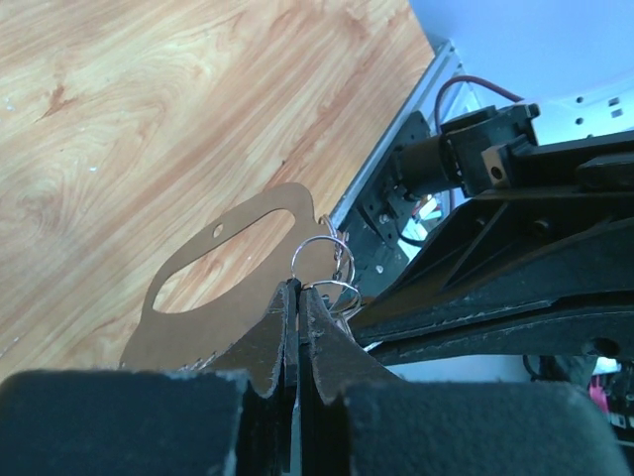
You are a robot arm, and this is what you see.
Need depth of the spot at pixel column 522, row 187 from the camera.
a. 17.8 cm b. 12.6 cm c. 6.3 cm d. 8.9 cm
a. 17.8 cm
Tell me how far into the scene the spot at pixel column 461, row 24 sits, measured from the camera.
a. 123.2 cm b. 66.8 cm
b. 66.8 cm
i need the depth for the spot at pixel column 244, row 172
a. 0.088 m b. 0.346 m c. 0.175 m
b. 0.346 m
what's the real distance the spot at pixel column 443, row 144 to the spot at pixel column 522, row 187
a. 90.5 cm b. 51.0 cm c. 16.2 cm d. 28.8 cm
d. 28.8 cm
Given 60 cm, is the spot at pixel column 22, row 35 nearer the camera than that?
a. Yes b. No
a. Yes
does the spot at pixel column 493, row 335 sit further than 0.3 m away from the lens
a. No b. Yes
a. No
